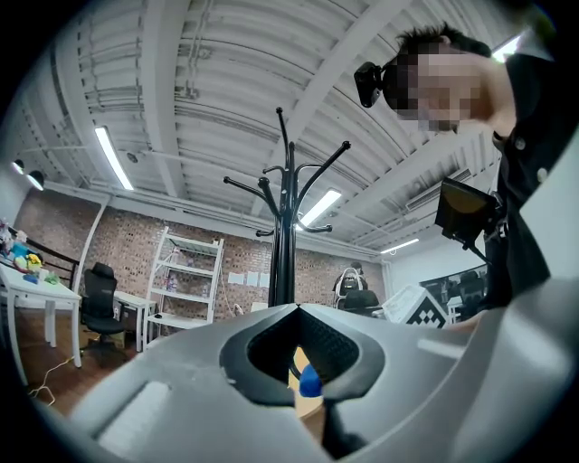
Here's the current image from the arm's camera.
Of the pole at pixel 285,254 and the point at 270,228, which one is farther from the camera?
My answer is the point at 270,228.

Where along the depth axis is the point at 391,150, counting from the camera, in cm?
Close to 155.8 centimeters.

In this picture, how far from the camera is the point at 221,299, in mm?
It's 2288 millimeters away.

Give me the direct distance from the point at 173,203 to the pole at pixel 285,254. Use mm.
I get 3079 millimeters.

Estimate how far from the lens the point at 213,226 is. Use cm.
Maybe 266.8 centimeters.

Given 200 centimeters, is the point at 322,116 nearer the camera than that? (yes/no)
yes

